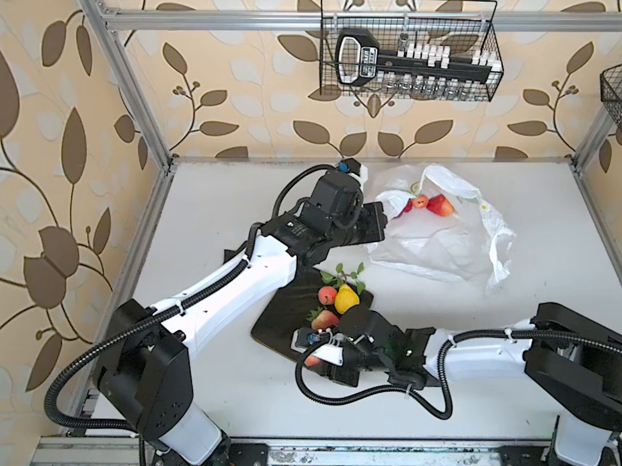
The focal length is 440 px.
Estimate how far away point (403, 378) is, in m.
0.648
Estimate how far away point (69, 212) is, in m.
0.869
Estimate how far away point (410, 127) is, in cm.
118.2
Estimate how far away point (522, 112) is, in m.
1.133
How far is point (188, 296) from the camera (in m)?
0.483
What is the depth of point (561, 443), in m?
0.614
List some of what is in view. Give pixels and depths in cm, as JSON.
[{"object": "green leafy fake sprig", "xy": [338, 279], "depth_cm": 96.7}, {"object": "black socket tool set", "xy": [423, 68], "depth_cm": 84.7}]
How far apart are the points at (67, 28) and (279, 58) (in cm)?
42.8
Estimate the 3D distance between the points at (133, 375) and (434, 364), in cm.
38.0
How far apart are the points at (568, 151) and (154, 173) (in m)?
1.190
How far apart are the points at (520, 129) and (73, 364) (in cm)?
112.0
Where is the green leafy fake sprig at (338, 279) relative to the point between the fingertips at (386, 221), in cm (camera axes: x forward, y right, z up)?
14.9, -9.2, -13.4
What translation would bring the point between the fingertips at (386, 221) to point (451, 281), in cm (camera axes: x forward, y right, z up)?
5.6, 13.5, -12.3
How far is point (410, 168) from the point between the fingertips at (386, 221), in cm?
21.7
